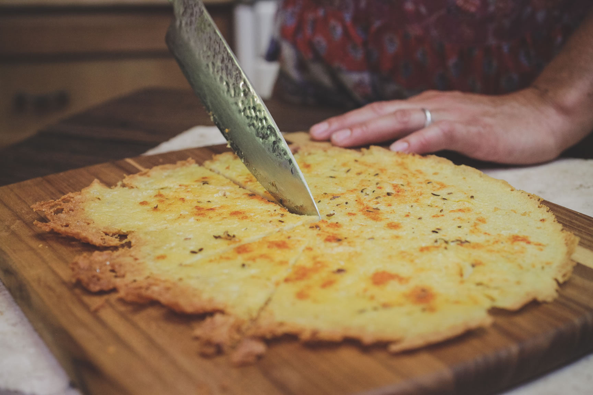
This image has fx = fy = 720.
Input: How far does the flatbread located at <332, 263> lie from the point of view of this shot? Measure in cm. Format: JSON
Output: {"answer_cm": 36.2}
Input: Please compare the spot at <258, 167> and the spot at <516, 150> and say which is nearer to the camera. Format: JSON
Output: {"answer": "spot at <258, 167>"}
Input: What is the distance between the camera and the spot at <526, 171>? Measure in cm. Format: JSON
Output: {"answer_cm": 52.0}
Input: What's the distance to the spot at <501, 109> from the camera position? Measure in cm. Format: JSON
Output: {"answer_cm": 54.1}
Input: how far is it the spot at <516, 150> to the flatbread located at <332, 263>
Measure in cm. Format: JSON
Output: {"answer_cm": 21.6}
